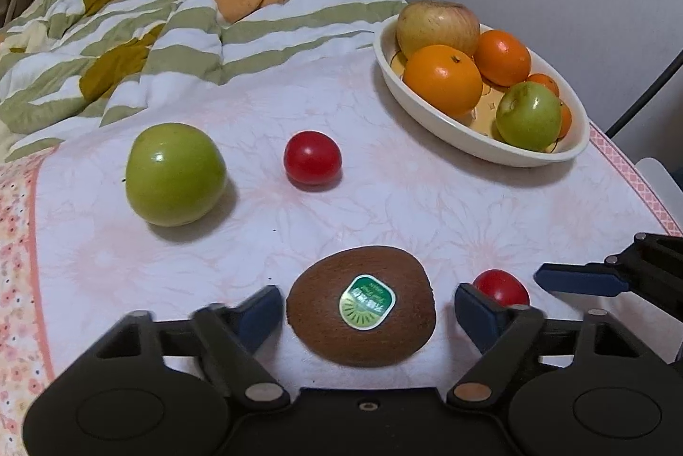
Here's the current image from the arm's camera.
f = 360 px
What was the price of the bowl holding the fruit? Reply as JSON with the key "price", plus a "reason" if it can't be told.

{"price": null, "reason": "The photo does not show what the bowl cost."}

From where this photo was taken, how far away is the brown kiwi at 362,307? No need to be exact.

Approx. 0.13 m

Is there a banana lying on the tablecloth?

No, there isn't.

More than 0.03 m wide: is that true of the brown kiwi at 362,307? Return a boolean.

True

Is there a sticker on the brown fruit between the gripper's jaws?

Yes, there is.

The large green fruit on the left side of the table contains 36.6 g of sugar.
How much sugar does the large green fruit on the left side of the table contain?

36.6 g

